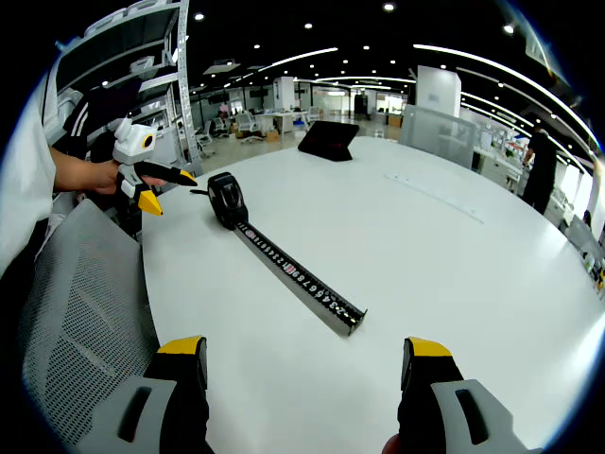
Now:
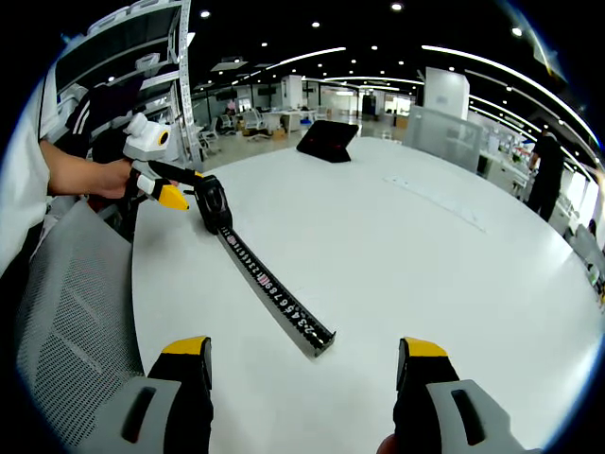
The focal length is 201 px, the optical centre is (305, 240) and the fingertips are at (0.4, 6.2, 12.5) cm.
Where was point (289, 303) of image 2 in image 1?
[318, 288]
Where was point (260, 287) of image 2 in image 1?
[287, 275]
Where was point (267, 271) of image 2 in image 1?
[293, 261]
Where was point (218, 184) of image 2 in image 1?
[234, 181]
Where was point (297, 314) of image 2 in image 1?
[327, 298]
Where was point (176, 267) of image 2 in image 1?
[191, 263]
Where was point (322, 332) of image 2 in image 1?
[353, 312]
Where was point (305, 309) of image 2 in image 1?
[335, 292]
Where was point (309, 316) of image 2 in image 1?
[339, 298]
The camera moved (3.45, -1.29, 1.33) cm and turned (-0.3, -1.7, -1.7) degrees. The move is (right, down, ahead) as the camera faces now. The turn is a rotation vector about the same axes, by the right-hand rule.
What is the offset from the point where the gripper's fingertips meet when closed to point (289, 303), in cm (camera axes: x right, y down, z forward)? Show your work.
In image 1: (318, 288)
Lens distortion: small
With the camera's turn undone = (318, 288) rotated by (0.3, 1.7, 1.7) degrees = (323, 287)
Disparity in x = 323 - 289 = 34 px
Pixels from centre = 323 - 305 = 18 px
Depth = (focal length · move right - pixels from centre · move ahead) / disparity = (201 · 3.45 - 18 · 1.33) / 34 = (693.45 - 23.94) / 34 = 669.51 / 34 = 19.7 cm
Right of the camera = (x - centre x) · depth / focal length = (289 - 305) · 19.7 / 201 = -1.6 cm
Down from the camera = (y - centre y) · depth / focal length = (303 - 240) · 19.7 / 201 = 6.2 cm
From the fingertips = (right, down, depth) - fingertips = (-1.6, 6.2, 19.7) - (0.4, 6.2, 12.5) = (-2.0, 0.0, 7.2) cm
Between the fingers? no
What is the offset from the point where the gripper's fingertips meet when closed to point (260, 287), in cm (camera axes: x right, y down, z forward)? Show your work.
In image 1: (287, 275)
Lens distortion: small
With the camera's turn undone = (287, 275) rotated by (0.3, 1.7, 1.7) degrees = (292, 273)
Disparity in x = 292 - 260 = 32 px
Pixels from centre = 292 - 305 = -13 px
Depth = (focal length · move right - pixels from centre · move ahead) / disparity = (201 · 3.45 - (-13) · 1.33) / 32 = (693.45 - (-17.29)) / 32 = 710.74 / 32 = 22.2 cm
Right of the camera ≈ -5.1 cm
Down from the camera ≈ 5.3 cm
From the fingertips = (right, down, depth) - fingertips = (-5.1, 5.3, 22.2) - (0.4, 6.2, 12.5) = (-5.5, -0.9, 9.7) cm
Between the fingers? no
